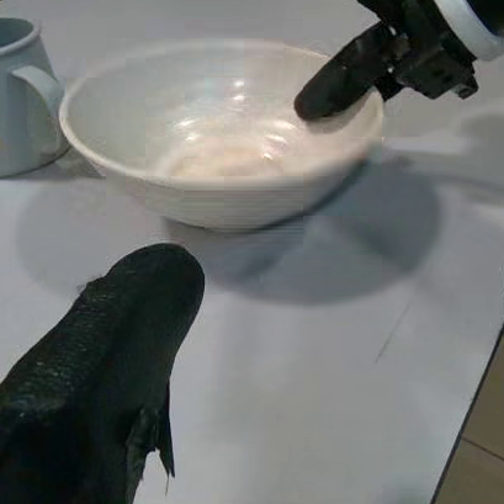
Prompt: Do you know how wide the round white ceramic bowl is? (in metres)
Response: 0.150

